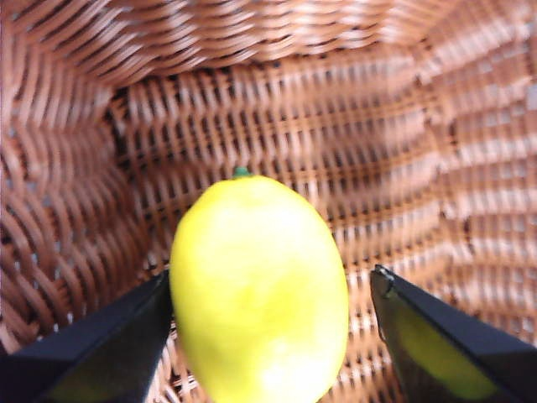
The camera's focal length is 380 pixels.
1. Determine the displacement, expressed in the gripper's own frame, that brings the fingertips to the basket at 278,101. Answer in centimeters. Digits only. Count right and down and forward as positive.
(0.1, -5.5, 5.3)
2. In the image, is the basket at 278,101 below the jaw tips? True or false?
false
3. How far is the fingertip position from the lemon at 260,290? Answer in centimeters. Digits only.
2.7
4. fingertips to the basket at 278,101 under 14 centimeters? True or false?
true
